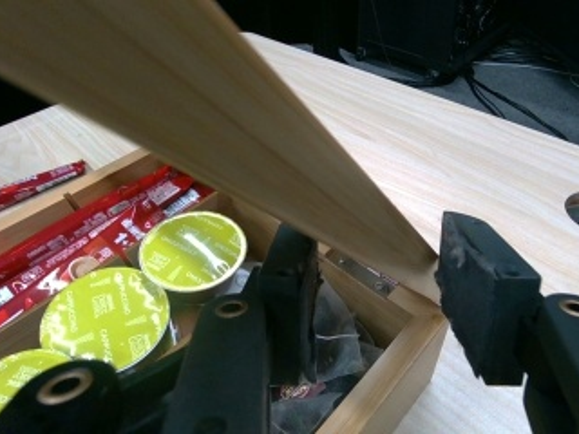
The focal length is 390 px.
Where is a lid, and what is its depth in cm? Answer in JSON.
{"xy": [107, 315], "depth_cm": 18.2}
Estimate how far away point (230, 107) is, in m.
0.047
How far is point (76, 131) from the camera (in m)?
0.426
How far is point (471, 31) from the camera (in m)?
1.763
